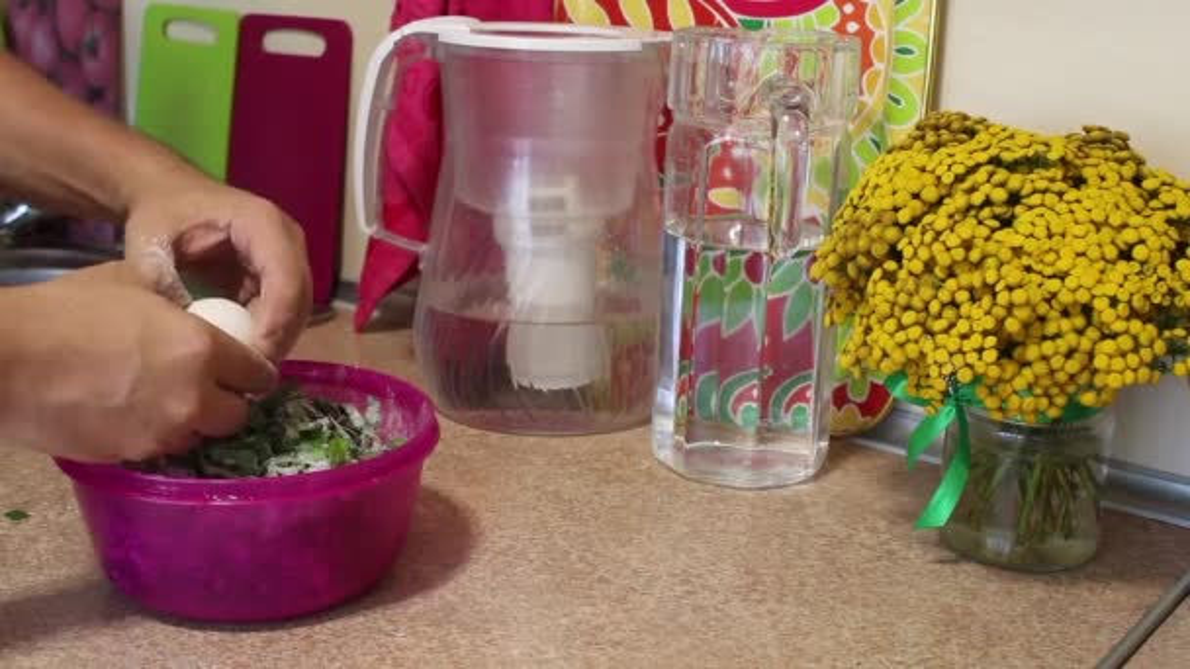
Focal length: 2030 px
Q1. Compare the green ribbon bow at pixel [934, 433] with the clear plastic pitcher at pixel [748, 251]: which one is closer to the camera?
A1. the green ribbon bow

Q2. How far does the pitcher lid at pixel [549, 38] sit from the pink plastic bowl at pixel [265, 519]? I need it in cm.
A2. 45.2 cm

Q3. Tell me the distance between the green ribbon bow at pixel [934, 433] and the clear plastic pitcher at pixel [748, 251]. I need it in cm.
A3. 23.7 cm

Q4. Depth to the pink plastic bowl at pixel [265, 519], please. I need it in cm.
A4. 104.6 cm

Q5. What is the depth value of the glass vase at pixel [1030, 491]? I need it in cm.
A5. 116.4 cm

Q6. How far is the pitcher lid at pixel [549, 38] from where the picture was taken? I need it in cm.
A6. 136.0 cm

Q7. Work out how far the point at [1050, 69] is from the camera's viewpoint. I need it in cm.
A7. 126.1 cm

